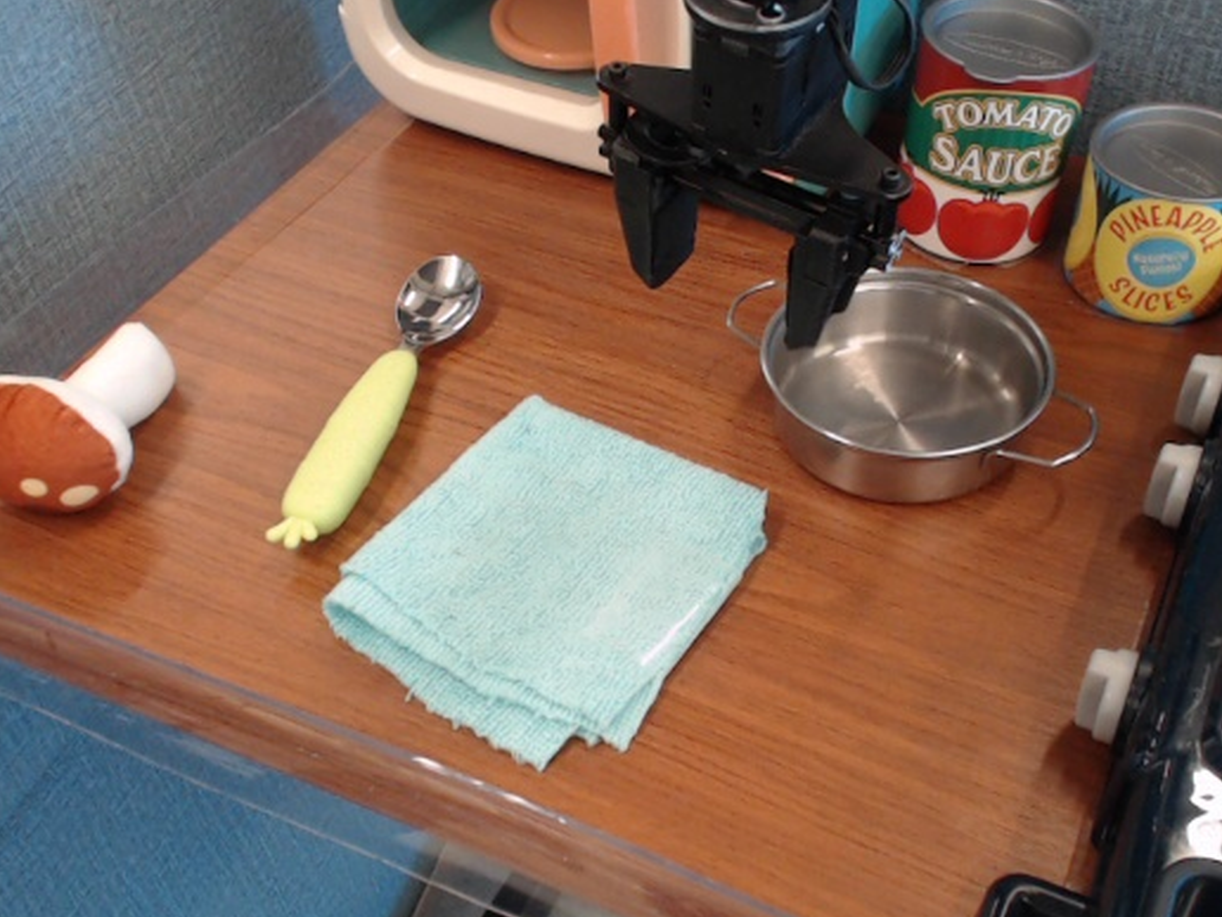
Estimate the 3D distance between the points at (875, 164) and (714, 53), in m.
0.06
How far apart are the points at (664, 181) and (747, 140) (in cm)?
3.9
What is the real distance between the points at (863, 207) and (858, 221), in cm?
0.4
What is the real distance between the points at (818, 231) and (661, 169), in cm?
5.7
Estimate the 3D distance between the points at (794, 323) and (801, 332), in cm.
0.4
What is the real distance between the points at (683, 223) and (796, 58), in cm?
8.9
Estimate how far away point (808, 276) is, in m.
0.42
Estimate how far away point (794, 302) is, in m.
0.43
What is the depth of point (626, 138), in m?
0.43
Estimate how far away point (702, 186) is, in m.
0.43
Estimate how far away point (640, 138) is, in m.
0.43
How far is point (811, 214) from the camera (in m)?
0.42
